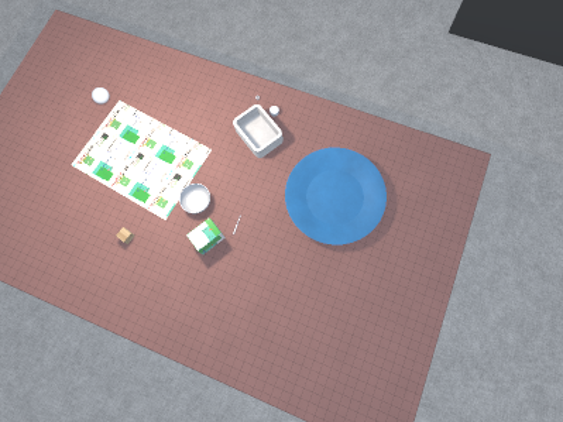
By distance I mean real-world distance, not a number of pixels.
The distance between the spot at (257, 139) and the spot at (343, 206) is 27.8 cm.
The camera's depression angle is 75°.
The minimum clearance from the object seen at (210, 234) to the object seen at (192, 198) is 3.2 cm.
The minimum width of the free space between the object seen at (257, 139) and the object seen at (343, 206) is 7.4 cm.
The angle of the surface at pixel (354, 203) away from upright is 89°.
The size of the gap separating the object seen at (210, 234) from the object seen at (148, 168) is 8.3 cm.
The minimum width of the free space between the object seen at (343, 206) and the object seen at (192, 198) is 18.0 cm.
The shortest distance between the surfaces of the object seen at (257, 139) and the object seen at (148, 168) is 7.7 cm.
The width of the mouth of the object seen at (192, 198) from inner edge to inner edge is 7.2 cm.
